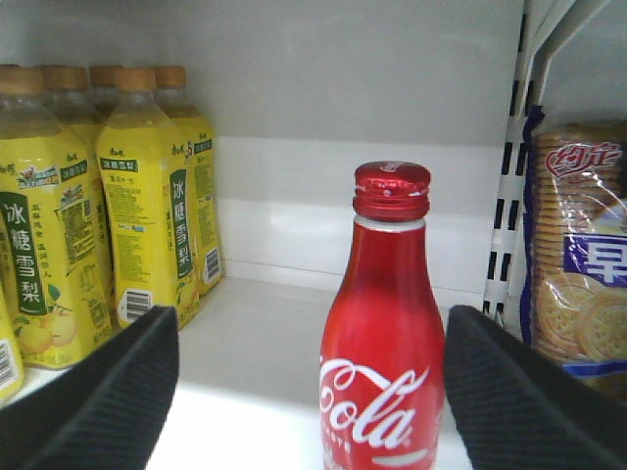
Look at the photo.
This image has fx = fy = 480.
| the biscuit tray at 525,416 horizontal offset from tool tip | Right 3.5 centimeters |
